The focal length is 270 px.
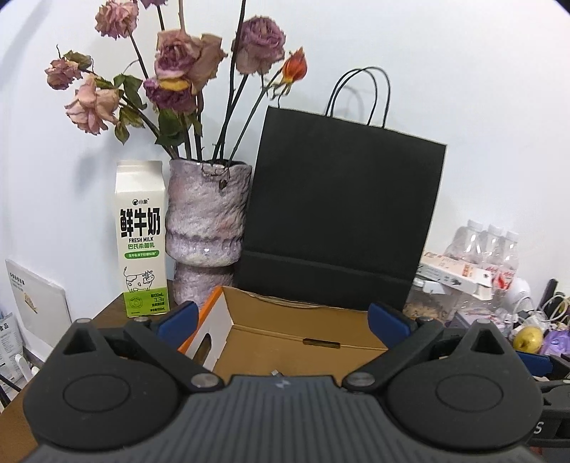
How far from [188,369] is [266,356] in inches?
12.02

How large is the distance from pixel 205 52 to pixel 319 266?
0.303 meters

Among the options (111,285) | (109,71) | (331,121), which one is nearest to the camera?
(331,121)

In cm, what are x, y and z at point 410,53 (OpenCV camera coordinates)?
(23.1, -33.6, 35.7)

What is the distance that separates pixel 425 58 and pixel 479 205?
0.996ft

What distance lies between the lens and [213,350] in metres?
0.304

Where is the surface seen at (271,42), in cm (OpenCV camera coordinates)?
(-1.3, -20.4, 22.3)

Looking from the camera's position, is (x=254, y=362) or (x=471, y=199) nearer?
(x=254, y=362)

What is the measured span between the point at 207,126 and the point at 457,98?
18.59 inches

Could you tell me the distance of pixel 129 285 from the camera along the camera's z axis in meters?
0.338

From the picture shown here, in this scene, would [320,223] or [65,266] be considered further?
[65,266]

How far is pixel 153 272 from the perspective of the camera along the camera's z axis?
1.166 ft

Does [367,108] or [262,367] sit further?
[367,108]

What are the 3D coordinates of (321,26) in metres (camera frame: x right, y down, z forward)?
(0.067, -0.376, 0.360)

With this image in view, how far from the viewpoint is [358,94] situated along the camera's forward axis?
0.395m

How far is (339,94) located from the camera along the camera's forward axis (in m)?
0.398

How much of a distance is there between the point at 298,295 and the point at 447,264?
25.2cm

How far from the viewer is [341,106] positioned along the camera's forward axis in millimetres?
404

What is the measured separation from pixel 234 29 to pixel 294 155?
297 mm

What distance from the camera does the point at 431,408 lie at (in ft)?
0.143

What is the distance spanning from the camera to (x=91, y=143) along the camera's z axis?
1.478ft

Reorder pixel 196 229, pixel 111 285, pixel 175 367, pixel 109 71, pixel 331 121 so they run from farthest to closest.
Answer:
pixel 111 285
pixel 109 71
pixel 196 229
pixel 331 121
pixel 175 367

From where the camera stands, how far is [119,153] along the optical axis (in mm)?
454
